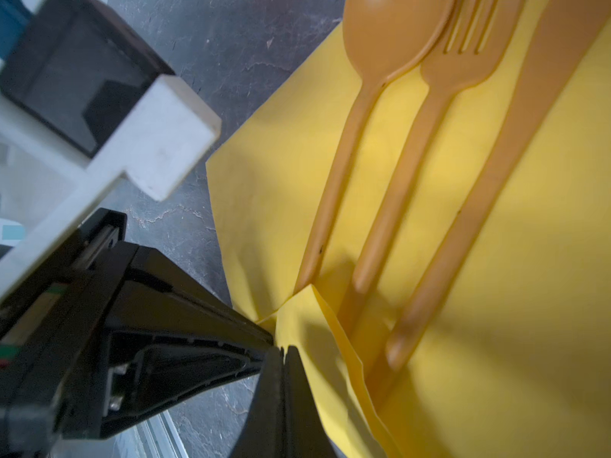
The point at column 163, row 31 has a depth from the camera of 24.3 cm.
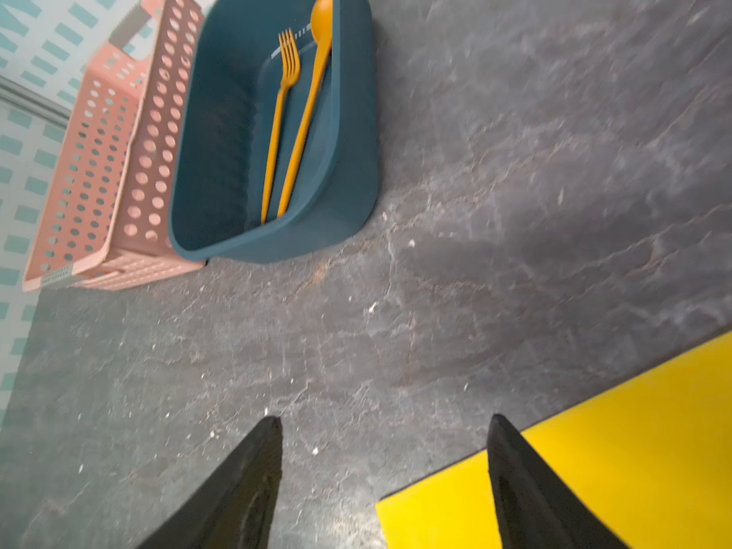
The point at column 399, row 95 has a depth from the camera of 22.6 cm.
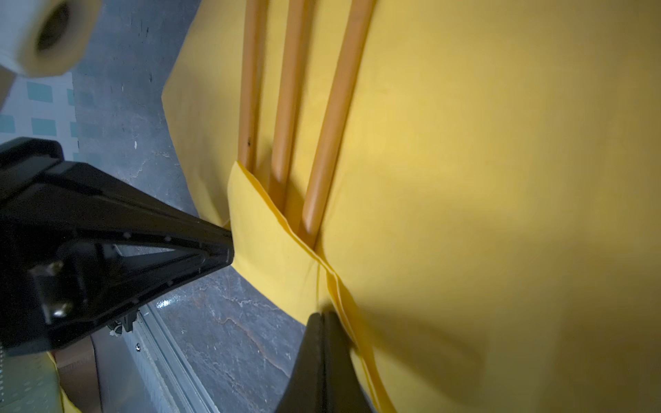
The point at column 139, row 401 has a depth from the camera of 32.1 cm.
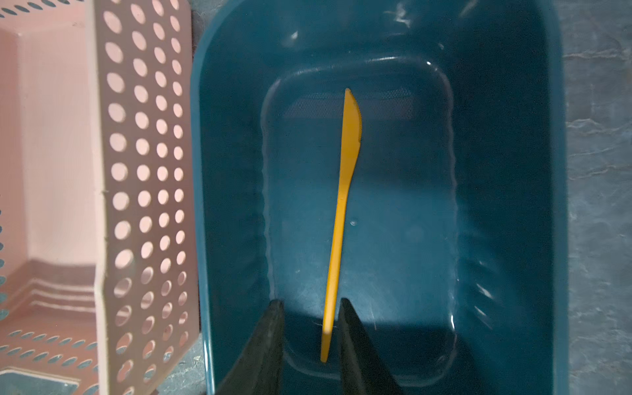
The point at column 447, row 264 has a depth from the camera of 15.1 cm.
